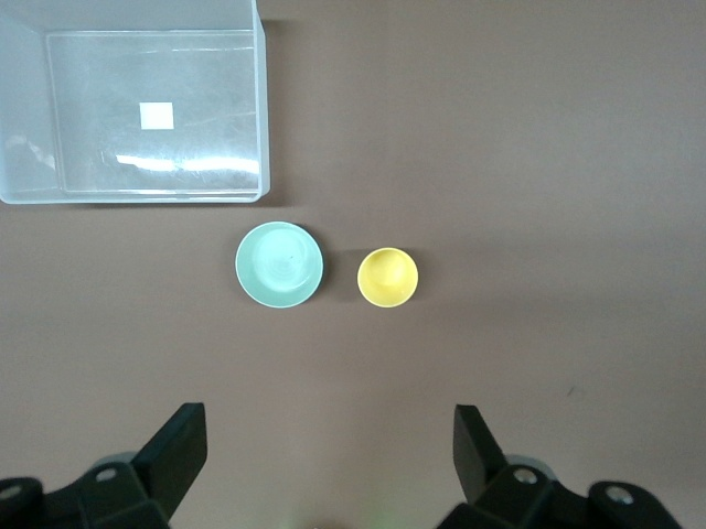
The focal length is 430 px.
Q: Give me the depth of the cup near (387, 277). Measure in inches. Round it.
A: Its depth is about 24 in.
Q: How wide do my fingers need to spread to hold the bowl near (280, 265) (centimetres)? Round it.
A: 12 cm wide.
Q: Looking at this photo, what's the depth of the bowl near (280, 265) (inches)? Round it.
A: About 25 in.
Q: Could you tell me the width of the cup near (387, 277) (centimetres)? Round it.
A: Around 8 cm, I'd say.
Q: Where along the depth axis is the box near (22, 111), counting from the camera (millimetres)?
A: 552 mm, roughly.
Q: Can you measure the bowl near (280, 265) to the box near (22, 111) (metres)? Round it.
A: It's about 0.39 m.
